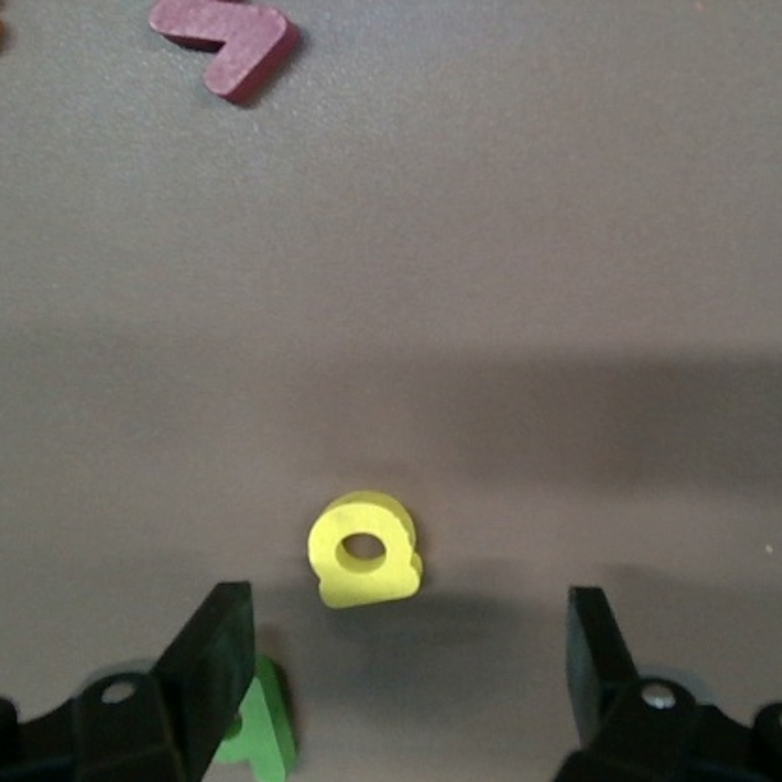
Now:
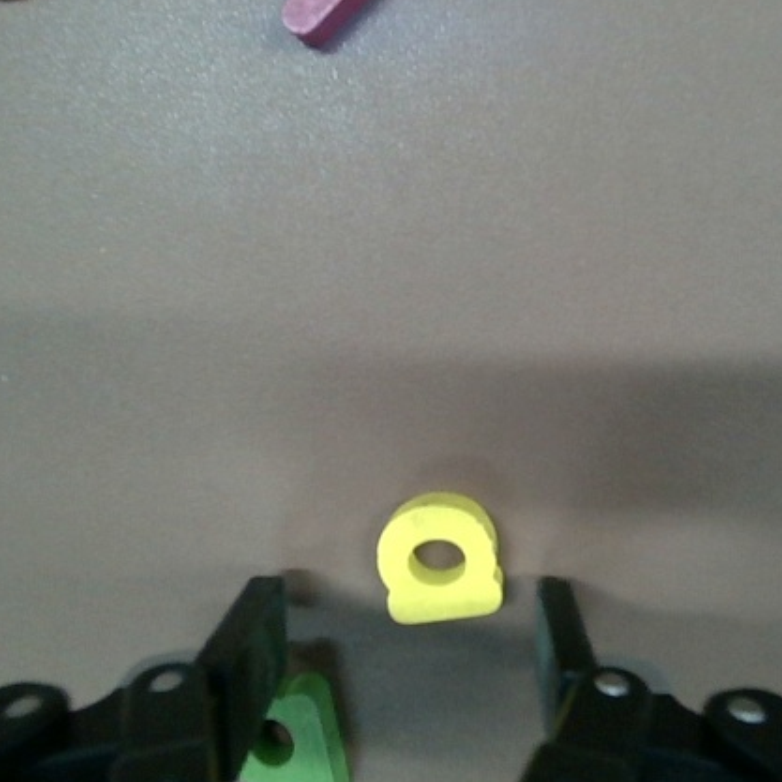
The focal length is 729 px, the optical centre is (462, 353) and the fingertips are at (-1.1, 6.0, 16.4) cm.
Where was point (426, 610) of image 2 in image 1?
[353, 595]
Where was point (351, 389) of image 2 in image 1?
[282, 401]
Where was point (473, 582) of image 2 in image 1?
[393, 569]
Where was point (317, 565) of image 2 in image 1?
[257, 557]
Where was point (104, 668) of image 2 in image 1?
[65, 654]
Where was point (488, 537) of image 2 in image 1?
[405, 529]
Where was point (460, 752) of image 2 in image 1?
[394, 723]
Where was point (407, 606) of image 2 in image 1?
[336, 592]
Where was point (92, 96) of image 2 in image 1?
[40, 149]
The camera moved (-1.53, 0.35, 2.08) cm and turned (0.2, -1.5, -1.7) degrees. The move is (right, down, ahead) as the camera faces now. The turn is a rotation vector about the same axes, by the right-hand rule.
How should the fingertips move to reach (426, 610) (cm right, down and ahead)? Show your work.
In image 1: (353, 595)
Lens distortion: small
With the camera's turn undone = (353, 595) rotated by (-0.2, 1.5, 1.7) degrees = (365, 594)
Shift in x = 365 − 426 = -61 px
Pixels from centre = 365 − 462 = -97 px
Depth = (focal length × move right − pixels from centre × move ahead) ÷ shift = (729 × (-1.53) − (-97) × 2.08) ÷ (-61) = (-1115.37 − (-201.76)) ÷ (-61) = -913.61 ÷ (-61) = 15.0 cm
Right of the camera = (x − centre x) × depth ÷ focal length = (426 − 462) × 15.0 ÷ 729 = -0.7 cm
Down from the camera = (y − centre y) × depth ÷ focal length = (610 − 353) × 15.0 ÷ 729 = 5.3 cm
Offset = (right, down, depth) − fingertips = (-0.7, 5.3, 15.0) − (-1.1, 6.0, 16.4) = (0.4, -0.7, -1.4) cm
Is that point where the fingertips would close? yes
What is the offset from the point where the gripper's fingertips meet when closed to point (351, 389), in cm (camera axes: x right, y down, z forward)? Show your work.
In image 1: (282, 401)
Lens distortion: small
With the camera's turn undone = (282, 401) rotated by (-0.2, 1.5, 1.7) degrees = (301, 398)
Shift in x = 301 − 351 = -50 px
Pixels from centre = 301 − 462 = -161 px
Depth = (focal length × move right − pixels from centre × move ahead) ÷ shift = (729 × (-1.53) − (-161) × 2.08) ÷ (-50) = (-1115.37 − (-334.88)) ÷ (-50) = -780.49 ÷ (-50) = 15.6 cm
Right of the camera = (x − centre x) × depth ÷ focal length = (351 − 462) × 15.6 ÷ 729 = -2.4 cm
Down from the camera = (y − centre y) × depth ÷ focal length = (389 − 353) × 15.6 ÷ 729 = 0.8 cm
Offset = (right, down, depth) − fingertips = (-2.4, 0.8, 15.6) − (-1.1, 6.0, 16.4) = (-1.3, -5.2, -0.8) cm
Is that point where the fingertips would close? no
